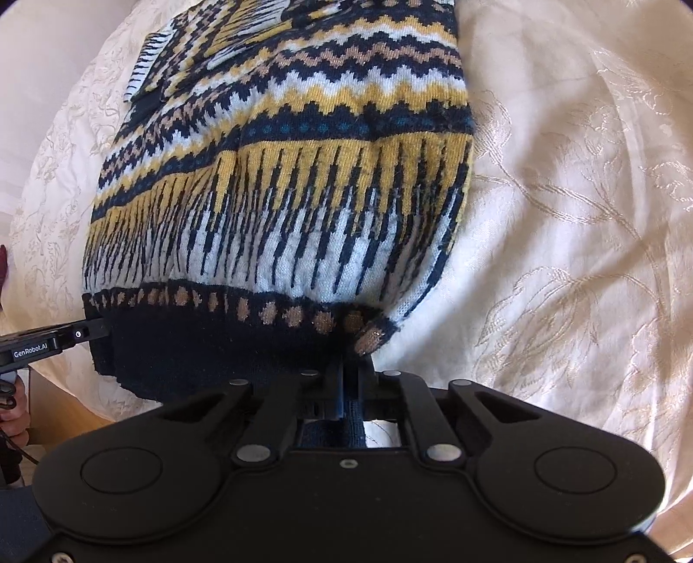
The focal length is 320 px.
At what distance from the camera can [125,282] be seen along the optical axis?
214 mm

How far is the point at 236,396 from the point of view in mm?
79

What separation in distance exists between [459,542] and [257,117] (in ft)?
0.681

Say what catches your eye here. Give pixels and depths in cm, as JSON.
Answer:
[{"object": "bedspread", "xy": [563, 217], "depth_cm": 11.6}]

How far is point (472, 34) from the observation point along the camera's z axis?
0.488 ft

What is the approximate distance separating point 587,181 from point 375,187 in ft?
0.329

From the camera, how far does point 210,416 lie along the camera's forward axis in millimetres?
68

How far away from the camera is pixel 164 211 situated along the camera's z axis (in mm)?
209

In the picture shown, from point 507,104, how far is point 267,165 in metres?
0.133

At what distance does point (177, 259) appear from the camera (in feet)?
0.601

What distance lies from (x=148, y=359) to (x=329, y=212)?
0.164 metres

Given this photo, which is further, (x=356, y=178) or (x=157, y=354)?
(x=157, y=354)

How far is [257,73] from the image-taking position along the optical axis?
177 mm

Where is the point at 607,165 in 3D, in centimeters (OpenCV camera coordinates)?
(11.6, -5.4, 10.4)

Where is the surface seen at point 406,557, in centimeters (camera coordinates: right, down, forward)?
(0.8, 3.9, 3.3)

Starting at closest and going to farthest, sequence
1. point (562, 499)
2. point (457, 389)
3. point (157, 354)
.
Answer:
point (562, 499) → point (457, 389) → point (157, 354)

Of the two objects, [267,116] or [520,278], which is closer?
[520,278]

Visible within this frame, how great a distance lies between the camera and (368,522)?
0.040 m
